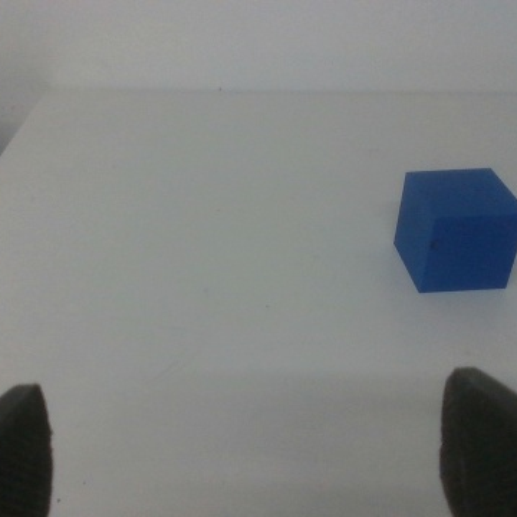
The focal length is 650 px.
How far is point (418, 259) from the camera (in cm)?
36.5
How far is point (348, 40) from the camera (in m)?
0.590
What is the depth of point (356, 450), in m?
0.279
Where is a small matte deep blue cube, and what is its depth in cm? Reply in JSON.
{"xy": [463, 216], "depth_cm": 33.7}
